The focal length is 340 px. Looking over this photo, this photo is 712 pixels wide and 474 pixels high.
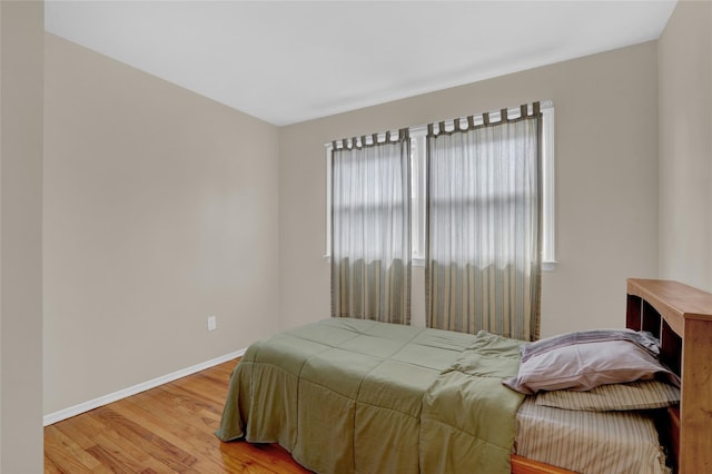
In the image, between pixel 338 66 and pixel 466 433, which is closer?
pixel 466 433

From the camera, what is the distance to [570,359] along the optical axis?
1.40 metres

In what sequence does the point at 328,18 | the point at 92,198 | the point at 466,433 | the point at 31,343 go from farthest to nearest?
the point at 92,198 > the point at 328,18 > the point at 466,433 > the point at 31,343

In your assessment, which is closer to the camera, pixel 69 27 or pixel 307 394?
pixel 307 394

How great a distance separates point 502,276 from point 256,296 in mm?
2471

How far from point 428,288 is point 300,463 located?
1686mm

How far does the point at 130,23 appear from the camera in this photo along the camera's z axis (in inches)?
82.9

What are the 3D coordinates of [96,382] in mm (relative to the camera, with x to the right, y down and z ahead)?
(-1850, 1034, 2447)

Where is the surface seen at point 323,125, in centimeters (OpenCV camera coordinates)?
(-35, -119, 366)

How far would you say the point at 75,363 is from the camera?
92.2 inches

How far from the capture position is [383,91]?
3.05 metres

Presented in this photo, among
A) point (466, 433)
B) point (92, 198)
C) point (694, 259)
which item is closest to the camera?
point (466, 433)

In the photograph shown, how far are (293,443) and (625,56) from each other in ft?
10.5

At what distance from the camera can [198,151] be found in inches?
123

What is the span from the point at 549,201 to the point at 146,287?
3.20m

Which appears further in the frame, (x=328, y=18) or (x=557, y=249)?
(x=557, y=249)

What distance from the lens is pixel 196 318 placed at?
3.12m

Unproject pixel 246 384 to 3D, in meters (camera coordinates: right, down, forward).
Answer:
(-0.66, 0.89, 2.06)

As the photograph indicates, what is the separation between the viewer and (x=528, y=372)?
1.46 metres

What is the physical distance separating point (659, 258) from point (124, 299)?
378 cm

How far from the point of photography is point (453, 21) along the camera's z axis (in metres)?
2.08

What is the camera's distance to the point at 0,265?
0.70 m

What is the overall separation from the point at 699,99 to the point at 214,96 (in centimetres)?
337
